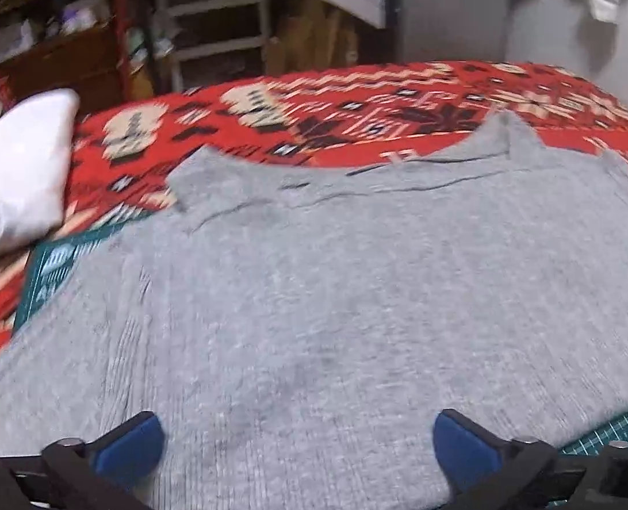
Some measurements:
Operator: Which is nearer to the camera, would you say: the surface at (497, 498) or the surface at (363, 359)?
Robot: surface at (497, 498)
Operator: From this vantage point, how far off is the surface at (98, 371) (inches)?
Robot: 6.7
Operator: What's the z-distance of the surface at (284, 381) from the camera (inches)?
Robot: 6.7
Operator: How far is the surface at (396, 415) from where the picture was taken (inches)?
Robot: 6.1
Operator: Estimate depth: the surface at (242, 276). Answer in inches.
Robot: 8.5
Operator: What's the depth to the surface at (496, 28) (inches)?
Robot: 63.0
Operator: Measure the straight-line distance from the surface at (496, 28) to the surface at (363, 359). Answer in inches.
Robot: 77.0
